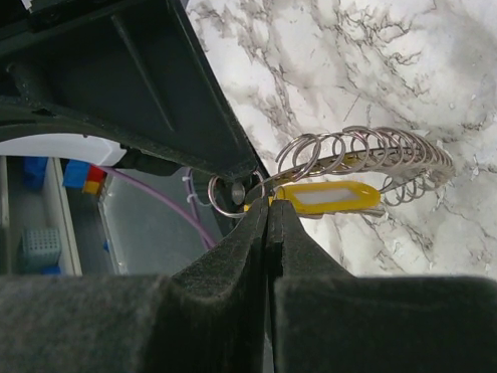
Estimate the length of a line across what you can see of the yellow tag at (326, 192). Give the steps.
Real size ≈ 1.5 cm
Edges: (326, 182), (328, 212)
Size in the image = sqrt((328 - 326)^2 + (212 - 182)^2) = 30 px
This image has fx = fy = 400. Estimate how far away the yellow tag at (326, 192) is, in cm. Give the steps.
Depth = focal length * real size / size in the image = 400 * 1.5 / 30 = 20.0 cm
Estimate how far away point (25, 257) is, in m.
1.922
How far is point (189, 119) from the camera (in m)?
0.160
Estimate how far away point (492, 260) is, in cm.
27.5
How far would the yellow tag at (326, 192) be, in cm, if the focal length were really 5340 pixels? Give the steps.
Depth = focal length * real size / size in the image = 5340 * 1.5 / 30 = 267.0 cm
